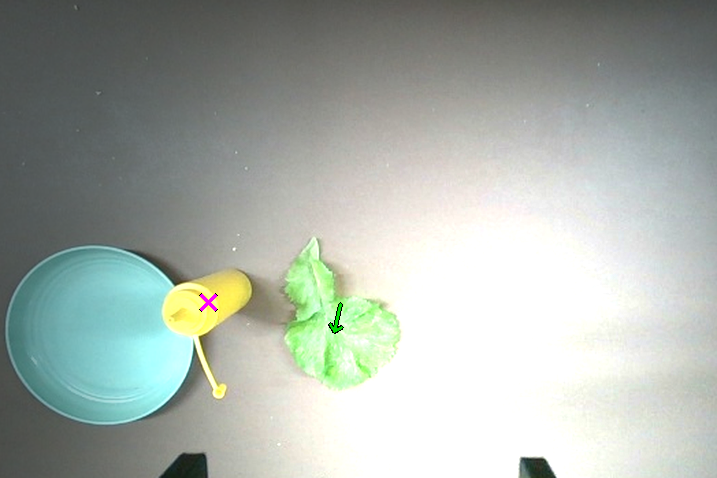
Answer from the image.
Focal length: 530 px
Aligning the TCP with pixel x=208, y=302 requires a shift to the left.
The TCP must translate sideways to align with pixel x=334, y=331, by 6.2 cm left.
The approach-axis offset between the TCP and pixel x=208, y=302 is 29.5 cm.
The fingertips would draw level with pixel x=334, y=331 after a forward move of 43.0 cm.
